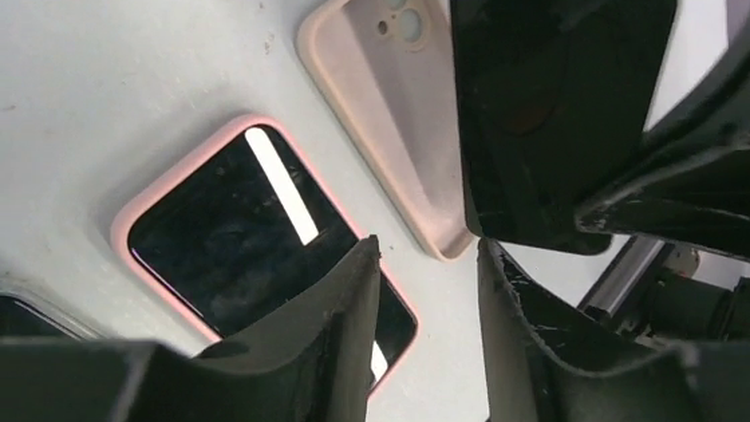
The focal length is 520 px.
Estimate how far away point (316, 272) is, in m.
0.231
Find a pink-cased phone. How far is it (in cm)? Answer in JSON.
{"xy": [158, 189], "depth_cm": 18.1}
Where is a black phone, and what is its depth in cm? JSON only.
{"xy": [560, 39], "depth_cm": 16.8}
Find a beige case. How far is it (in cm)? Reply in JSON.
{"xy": [385, 79], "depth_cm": 25.0}
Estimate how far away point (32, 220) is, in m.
0.165
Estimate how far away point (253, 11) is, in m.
0.204
